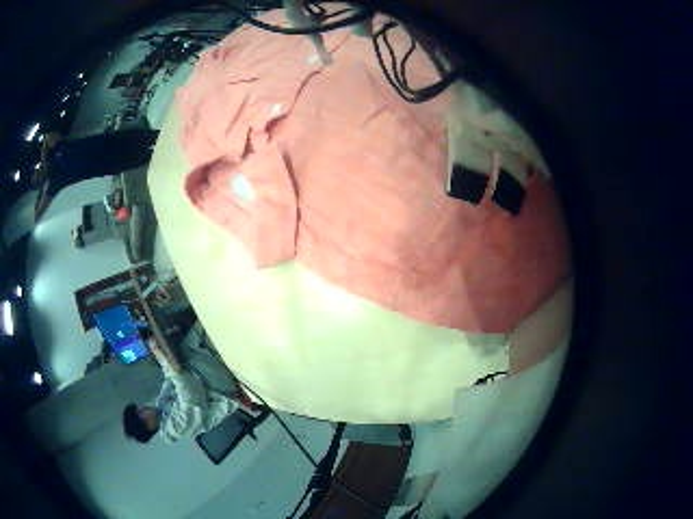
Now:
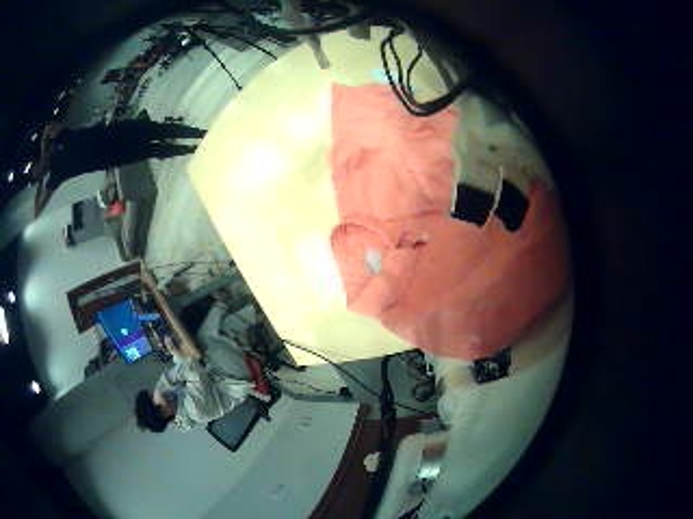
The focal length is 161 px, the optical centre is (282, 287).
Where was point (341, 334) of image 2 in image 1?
[285, 387]
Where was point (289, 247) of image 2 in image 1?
[212, 268]
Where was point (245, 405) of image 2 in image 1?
[228, 423]
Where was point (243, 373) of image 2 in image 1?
[228, 387]
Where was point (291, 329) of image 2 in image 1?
[236, 366]
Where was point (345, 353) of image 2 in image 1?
[295, 409]
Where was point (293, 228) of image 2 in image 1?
[212, 242]
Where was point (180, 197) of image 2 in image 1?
hidden
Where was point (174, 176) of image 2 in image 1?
hidden
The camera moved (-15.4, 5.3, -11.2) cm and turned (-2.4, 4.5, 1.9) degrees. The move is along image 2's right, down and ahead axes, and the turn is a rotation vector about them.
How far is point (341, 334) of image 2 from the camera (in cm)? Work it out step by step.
Same point in image 1: (285, 387)
Lens distortion: too large to triangulate
Depth ≈ 37.8 cm
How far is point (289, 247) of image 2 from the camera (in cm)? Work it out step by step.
Same point in image 1: (212, 268)
Lens distortion: small
With the camera's turn undone = (212, 268) rotated by (2.4, -4.5, -1.9) degrees = (195, 263)
Shift in x = 195 - 289 = -94 px
Pixels from centre = 195 - 282 = -87 px
Depth = (focal length × move right - pixels from centre × move ahead) / shift = (161 × (-15.4) - (-87) × (-11.2)) / (-94) = (-2479.4 - 974.4) / (-94) = -3453.8 / (-94) = 36.7 cm
